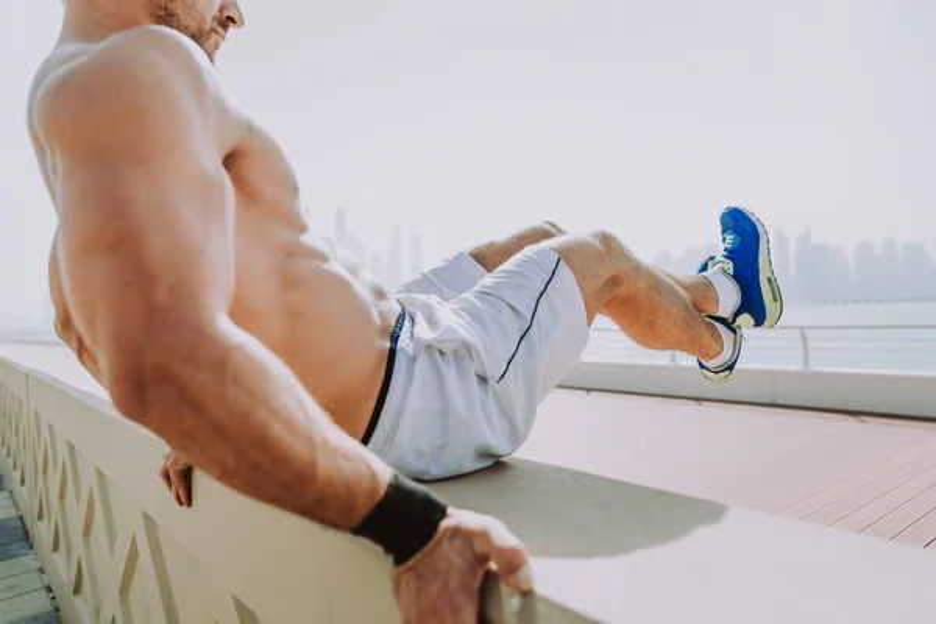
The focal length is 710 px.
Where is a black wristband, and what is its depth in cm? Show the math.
Position in the image: (403, 520)
Edges: (376, 543), (431, 493)
Span in the image = sqrt((431 - 376)^2 + (543 - 493)^2) = 74 px
True span ≈ 7.0 cm
Depth = focal length * true span / span in the image = 710 * 7.0 / 74 = 67.2 cm
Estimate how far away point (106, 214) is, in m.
0.726
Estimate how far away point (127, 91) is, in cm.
78.9
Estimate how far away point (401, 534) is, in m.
0.664
